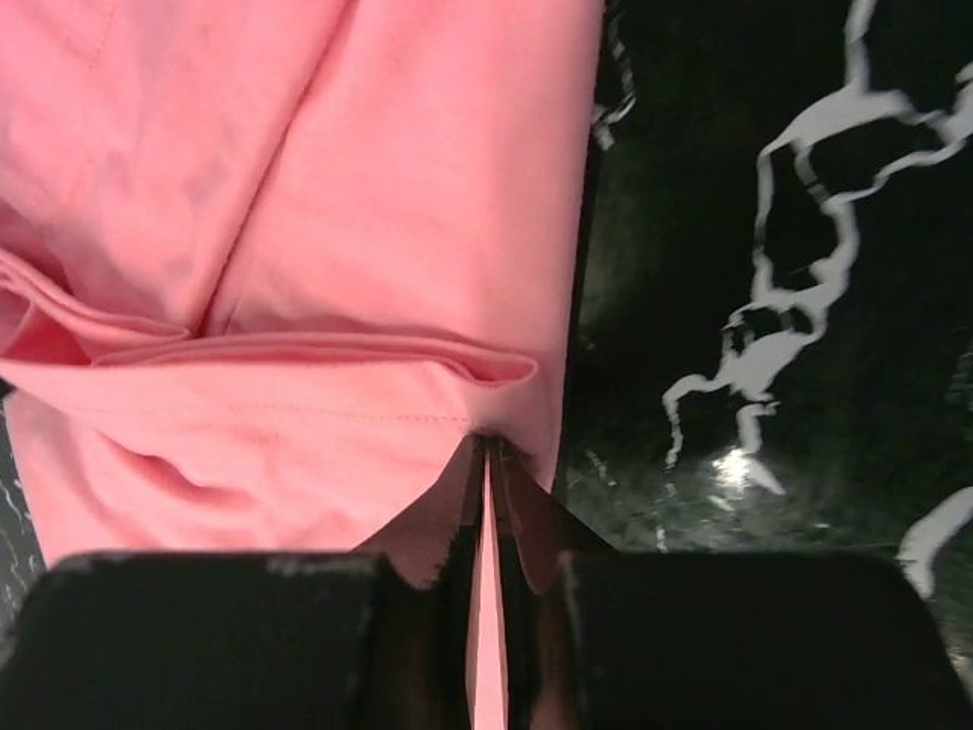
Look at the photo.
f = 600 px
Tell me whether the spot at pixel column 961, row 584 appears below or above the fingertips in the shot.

below

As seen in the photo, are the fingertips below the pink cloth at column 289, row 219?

yes

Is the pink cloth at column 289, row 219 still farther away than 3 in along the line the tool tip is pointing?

no

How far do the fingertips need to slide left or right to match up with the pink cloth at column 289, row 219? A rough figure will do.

left: 5 cm

